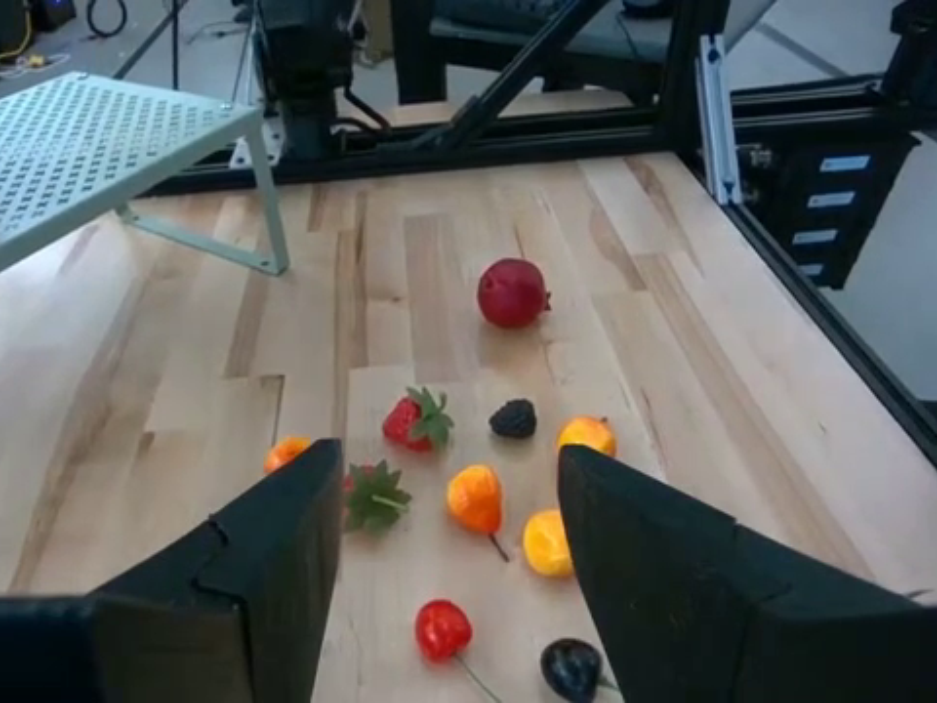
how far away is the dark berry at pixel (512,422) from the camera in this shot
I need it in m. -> 0.363 metres
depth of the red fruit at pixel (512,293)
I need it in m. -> 0.423 metres
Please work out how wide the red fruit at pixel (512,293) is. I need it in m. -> 0.044 metres
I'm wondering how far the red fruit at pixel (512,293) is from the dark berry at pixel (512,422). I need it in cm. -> 10.0 centimetres
